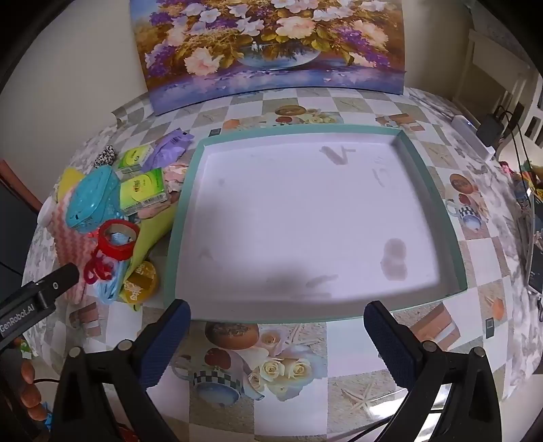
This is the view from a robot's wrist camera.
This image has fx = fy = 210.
- The point at x=144, y=171 and the point at x=272, y=90: distance (centimeters)? Just the number.
= 30.0
- distance from camera to the point at x=327, y=250 (centimeters)? Just the number.
= 20.1
- What's the as-the-crow-flies distance from the point at x=353, y=397 to the point at x=172, y=83 (centimeters)? Just the number.
= 61.4
- Find the real distance, not the image one, between the point at x=448, y=301 and the point at x=327, y=250. (in centimeters) Just the number.
= 15.3
